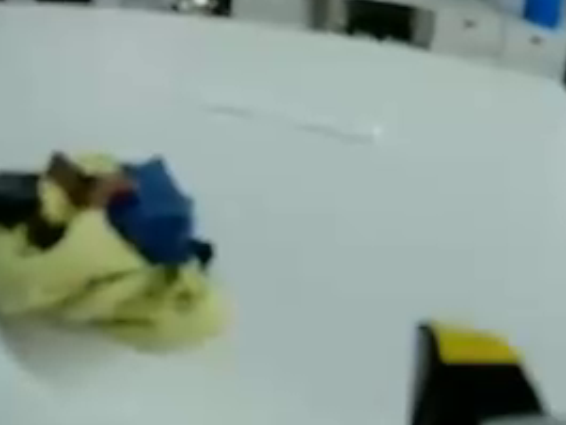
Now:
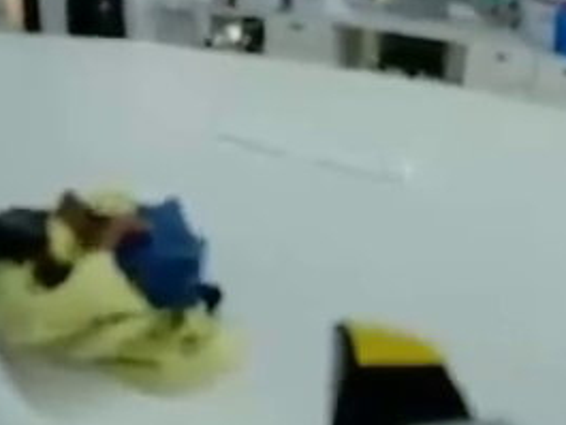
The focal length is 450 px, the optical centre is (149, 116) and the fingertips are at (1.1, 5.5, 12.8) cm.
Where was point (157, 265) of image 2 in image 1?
[147, 223]
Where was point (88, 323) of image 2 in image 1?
[83, 284]
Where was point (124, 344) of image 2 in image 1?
[120, 304]
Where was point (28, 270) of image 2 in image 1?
[21, 233]
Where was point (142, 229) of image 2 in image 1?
[129, 189]
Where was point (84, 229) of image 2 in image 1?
[75, 190]
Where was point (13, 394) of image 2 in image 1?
[10, 360]
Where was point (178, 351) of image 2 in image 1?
[173, 308]
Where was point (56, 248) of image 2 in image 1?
[49, 209]
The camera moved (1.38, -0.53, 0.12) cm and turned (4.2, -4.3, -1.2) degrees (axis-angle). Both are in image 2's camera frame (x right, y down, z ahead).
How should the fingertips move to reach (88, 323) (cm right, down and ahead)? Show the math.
Match in image 1: (83, 284)
Lens distortion: noticeable, but triangulation still works here
With the camera's turn undone = (83, 284) rotated by (-4.2, 4.3, 1.2) degrees = (112, 320)
Parallax in x = 112 - 88 = 24 px
Pixels from centre = 112 - 149 = -37 px
Depth = (focal length * move right - pixels from centre * move ahead) / parallax = (450 * 1.38 - (-37) * 0.12) / 24 = (621 - (-4.44)) / 24 = 625.44 / 24 = 26.1 cm
Right of the camera ≈ -3.8 cm
Down from the camera ≈ 13.2 cm
From the fingertips = (right, down, depth) - fingertips = (-3.8, 13.2, 26.1) - (1.1, 5.5, 12.8) = (-4.9, 7.7, 13.3) cm
Between the fingers? no
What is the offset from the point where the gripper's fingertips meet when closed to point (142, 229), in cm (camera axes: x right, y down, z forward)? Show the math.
Match in image 1: (129, 189)
Lens distortion: small
With the camera's turn undone = (129, 189) rotated by (-4.2, 4.3, 1.2) degrees = (161, 223)
Parallax in x = 161 - 142 = 19 px
Pixels from centre = 161 - 149 = 12 px
Depth = (focal length * move right - pixels from centre * move ahead) / parallax = (450 * 1.38 - 12 * 0.12) / 19 = (621 - 1.44) / 19 = 619.56 / 19 = 32.6 cm
Right of the camera ≈ -0.6 cm
Down from the camera ≈ 8.4 cm
From the fingertips = (right, down, depth) - fingertips = (-0.6, 8.4, 32.6) - (1.1, 5.5, 12.8) = (-1.7, 2.9, 19.8) cm
Between the fingers? no
